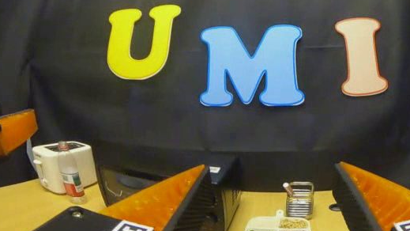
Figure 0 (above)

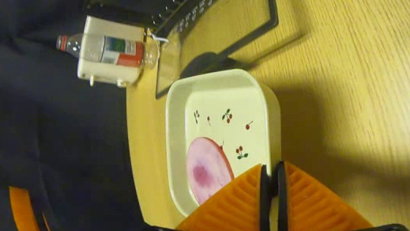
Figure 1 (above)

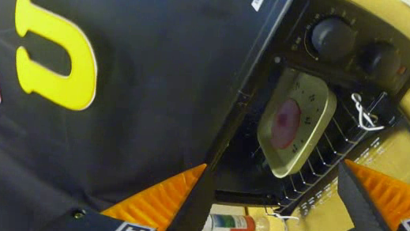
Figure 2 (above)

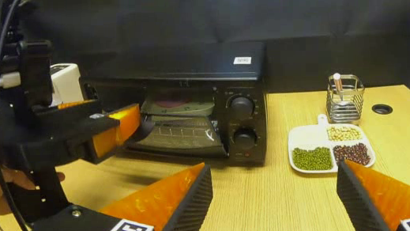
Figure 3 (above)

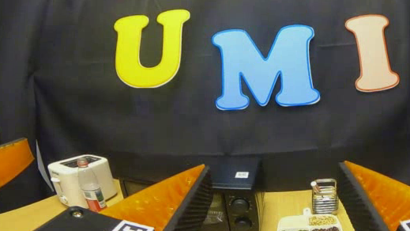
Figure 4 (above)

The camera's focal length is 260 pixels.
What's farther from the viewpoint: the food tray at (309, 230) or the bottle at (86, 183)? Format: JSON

{"value": "bottle"}

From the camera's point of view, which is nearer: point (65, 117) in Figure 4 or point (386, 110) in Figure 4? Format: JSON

{"value": "point (386, 110) in Figure 4"}

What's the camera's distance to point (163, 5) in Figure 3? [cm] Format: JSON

{"value_cm": 63.1}

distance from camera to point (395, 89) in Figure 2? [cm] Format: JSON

{"value_cm": 20.0}

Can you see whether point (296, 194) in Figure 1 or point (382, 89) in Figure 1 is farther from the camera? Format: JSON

{"value": "point (382, 89) in Figure 1"}

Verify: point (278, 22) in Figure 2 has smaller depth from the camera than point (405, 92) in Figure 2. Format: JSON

{"value": true}

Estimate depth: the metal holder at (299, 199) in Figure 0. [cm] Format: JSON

{"value_cm": 61.0}

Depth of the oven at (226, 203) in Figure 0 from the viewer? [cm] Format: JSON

{"value_cm": 55.0}

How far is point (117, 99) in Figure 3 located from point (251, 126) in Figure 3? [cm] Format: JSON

{"value_cm": 24.0}

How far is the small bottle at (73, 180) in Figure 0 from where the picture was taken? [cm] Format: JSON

{"value_cm": 65.5}

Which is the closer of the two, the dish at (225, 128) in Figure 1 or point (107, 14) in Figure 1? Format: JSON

{"value": "dish at (225, 128) in Figure 1"}

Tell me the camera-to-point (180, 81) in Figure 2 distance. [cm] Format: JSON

{"value_cm": 57.5}

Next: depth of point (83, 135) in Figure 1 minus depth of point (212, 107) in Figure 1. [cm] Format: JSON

{"value_cm": 92.0}

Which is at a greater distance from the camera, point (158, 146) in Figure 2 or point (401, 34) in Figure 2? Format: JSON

{"value": "point (158, 146) in Figure 2"}

